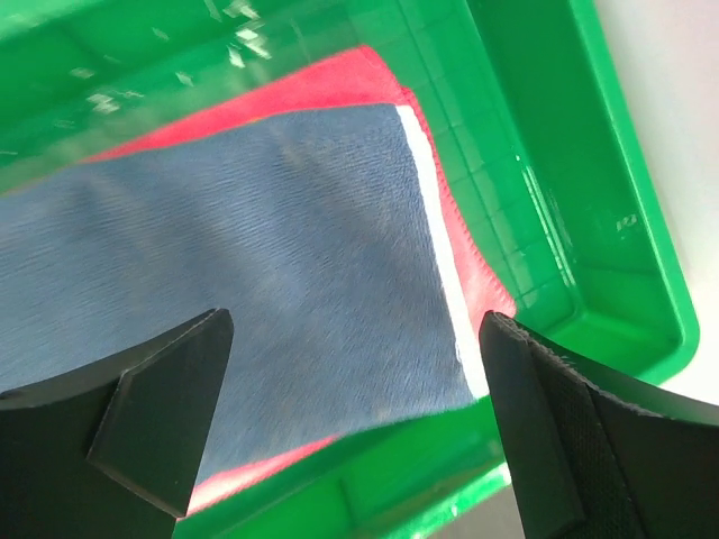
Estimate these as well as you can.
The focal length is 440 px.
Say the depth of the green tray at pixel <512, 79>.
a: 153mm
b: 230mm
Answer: b
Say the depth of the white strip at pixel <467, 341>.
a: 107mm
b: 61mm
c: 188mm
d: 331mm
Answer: c
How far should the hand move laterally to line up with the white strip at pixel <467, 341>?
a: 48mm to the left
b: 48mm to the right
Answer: b
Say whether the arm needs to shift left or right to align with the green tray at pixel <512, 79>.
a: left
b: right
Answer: b
